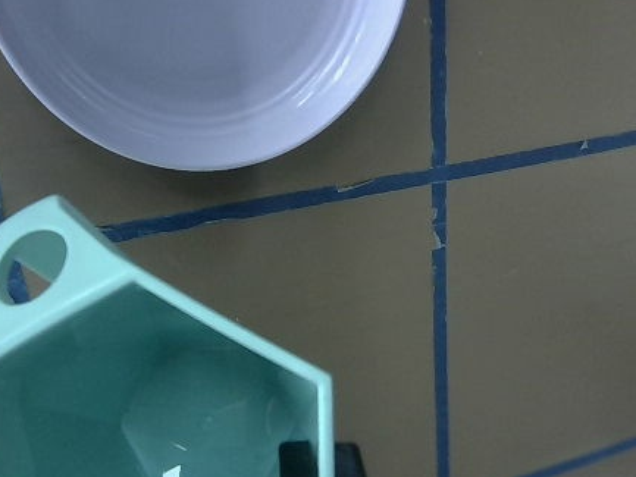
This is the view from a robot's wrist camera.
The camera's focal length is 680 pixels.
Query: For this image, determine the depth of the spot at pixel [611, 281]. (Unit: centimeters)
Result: I'd say 48.2cm.
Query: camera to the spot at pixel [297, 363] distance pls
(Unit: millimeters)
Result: About 150mm from the camera.
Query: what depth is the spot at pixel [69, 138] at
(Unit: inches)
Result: 12.6in, roughly.
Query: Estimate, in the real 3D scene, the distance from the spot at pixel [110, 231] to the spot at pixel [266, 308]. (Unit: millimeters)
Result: Approximately 100mm.
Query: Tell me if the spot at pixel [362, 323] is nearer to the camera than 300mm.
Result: no
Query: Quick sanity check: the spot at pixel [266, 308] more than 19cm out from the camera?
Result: yes
